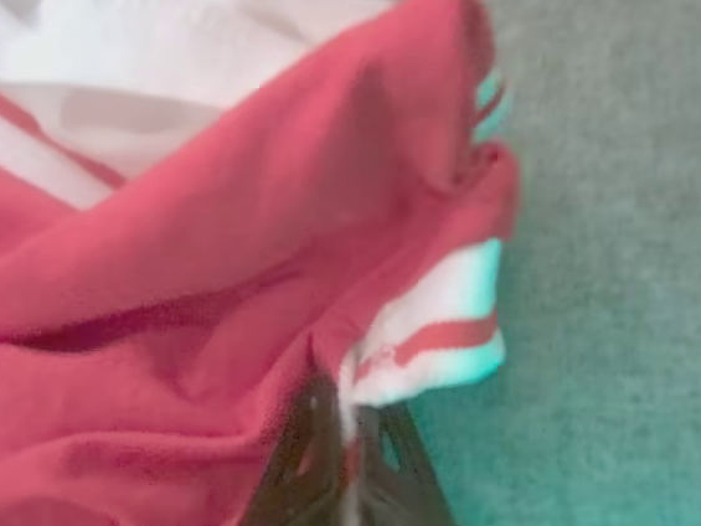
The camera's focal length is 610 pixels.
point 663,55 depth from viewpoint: 0.103 m
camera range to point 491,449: 0.093 m
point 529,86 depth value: 0.108 m
